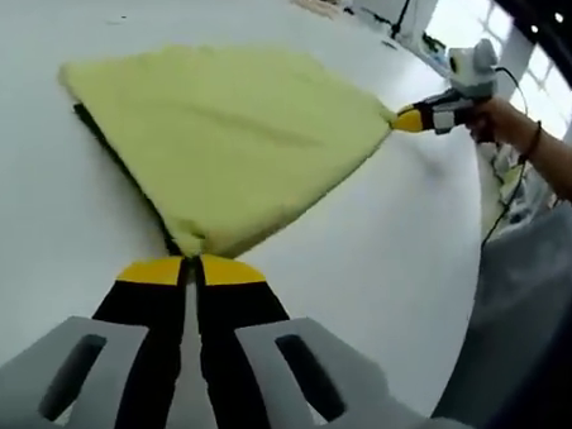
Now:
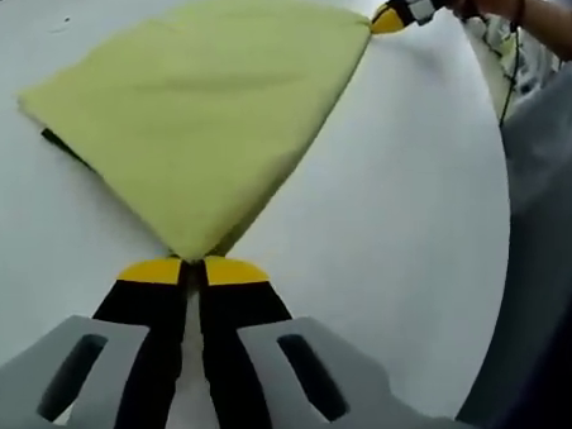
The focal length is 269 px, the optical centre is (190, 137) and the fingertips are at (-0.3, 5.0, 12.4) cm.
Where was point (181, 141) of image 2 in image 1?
[206, 168]
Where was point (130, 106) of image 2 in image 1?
[168, 120]
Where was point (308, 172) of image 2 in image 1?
[303, 229]
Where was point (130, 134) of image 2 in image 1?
[163, 145]
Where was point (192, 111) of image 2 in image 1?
[221, 146]
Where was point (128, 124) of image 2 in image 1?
[163, 135]
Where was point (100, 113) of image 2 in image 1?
[138, 115]
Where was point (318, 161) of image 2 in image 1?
[316, 222]
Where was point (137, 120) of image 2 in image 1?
[171, 135]
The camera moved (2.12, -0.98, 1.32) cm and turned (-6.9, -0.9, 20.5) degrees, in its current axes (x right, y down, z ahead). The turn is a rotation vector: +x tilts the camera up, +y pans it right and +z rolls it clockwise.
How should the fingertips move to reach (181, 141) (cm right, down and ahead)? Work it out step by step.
Match in image 1: (206, 168)
Lens distortion: small
Without the rotation = (206, 168) rotated by (6.9, 0.9, -20.5) degrees = (214, 128)
Shift in x = 214 - 181 = 33 px
Pixels from centre = 214 - 190 = 24 px
Depth = (focal length * move right - pixels from centre * move ahead) / shift = (269 * 2.12 - 24 * 1.32) / 33 = (570.28 - 31.68) / 33 = 538.6 / 33 = 16.3 cm
Right of the camera = (x - centre x) * depth / focal length = (181 - 190) * 16.3 / 269 = -0.5 cm
Down from the camera = (y - centre y) * depth / focal length = (141 - 137) * 16.3 / 269 = 0.2 cm
From the fingertips = (right, down, depth) - fingertips = (-0.5, 0.2, 16.3) - (-0.3, 5.0, 12.4) = (-0.2, -4.8, 3.9) cm
Would closing now pinch that exact spot? no
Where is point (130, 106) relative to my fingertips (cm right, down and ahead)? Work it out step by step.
Match in image 1: (168, 120)
Lens distortion: small
Without the rotation = (168, 120) rotated by (6.9, 0.9, -20.5) degrees = (162, 96)
Shift in x = 162 - 130 = 32 px
Pixels from centre = 162 - 190 = -28 px
Depth = (focal length * move right - pixels from centre * move ahead) / shift = (269 * 2.12 - (-28) * 1.32) / 32 = (570.28 - (-36.96)) / 32 = 607.24 / 32 = 19.0 cm
Right of the camera = (x - centre x) * depth / focal length = (130 - 190) * 19.0 / 269 = -4.2 cm
Down from the camera = (y - centre y) * depth / focal length = (106 - 137) * 19.0 / 269 = -2.2 cm
From the fingertips = (right, down, depth) - fingertips = (-4.2, -2.2, 19.0) - (-0.3, 5.0, 12.4) = (-3.9, -7.2, 6.6) cm
Would closing now pinch that exact spot? no
